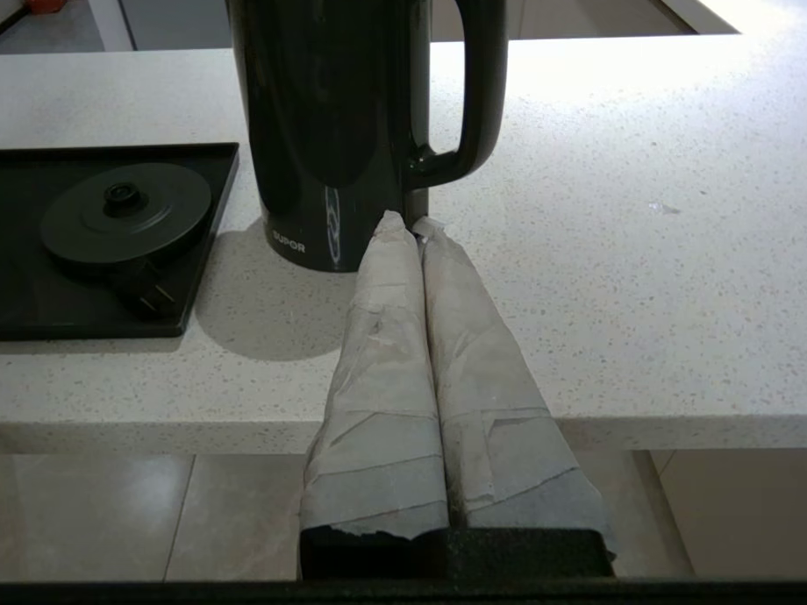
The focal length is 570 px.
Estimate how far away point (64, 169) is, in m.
0.541
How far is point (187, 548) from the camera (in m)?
1.140
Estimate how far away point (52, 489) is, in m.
1.228
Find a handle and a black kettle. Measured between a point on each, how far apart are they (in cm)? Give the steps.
Handle: pixel (483, 62), depth: about 30.3 cm
Black kettle: pixel (331, 29), depth: about 31.2 cm
Offset in the image plane: about 8.6 cm
Depth offset = 31.2 - 30.3 = 0.9 cm
Total distance = sqrt(offset in the image plane^2 + depth offset^2) = sqrt(8.6^2 + 0.9^2) = 8.6 cm
